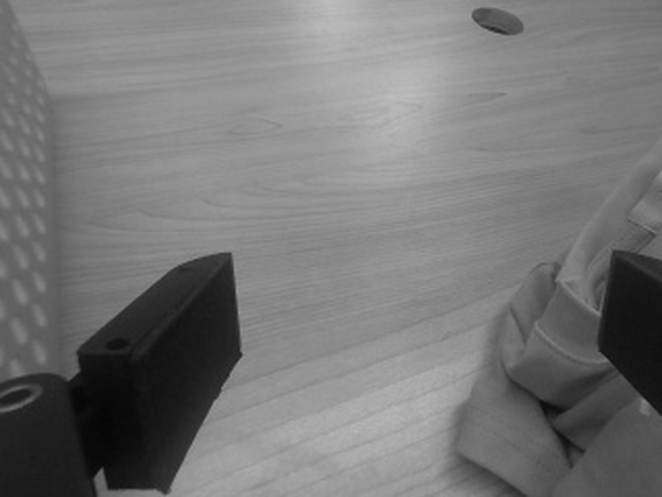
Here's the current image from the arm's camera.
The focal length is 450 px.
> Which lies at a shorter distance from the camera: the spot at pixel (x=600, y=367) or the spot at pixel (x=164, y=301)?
the spot at pixel (x=164, y=301)
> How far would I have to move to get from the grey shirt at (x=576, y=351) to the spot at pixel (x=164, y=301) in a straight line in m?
0.140 m
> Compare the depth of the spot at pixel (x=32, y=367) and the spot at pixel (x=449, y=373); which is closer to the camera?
the spot at pixel (x=32, y=367)
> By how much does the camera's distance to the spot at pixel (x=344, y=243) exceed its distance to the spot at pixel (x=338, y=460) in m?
0.061 m
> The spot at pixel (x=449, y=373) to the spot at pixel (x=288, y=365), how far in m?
0.071 m
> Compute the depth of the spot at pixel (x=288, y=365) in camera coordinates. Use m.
0.192 m
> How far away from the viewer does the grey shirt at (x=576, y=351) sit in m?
0.152 m
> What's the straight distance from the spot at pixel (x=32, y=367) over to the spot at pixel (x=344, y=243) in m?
0.137 m
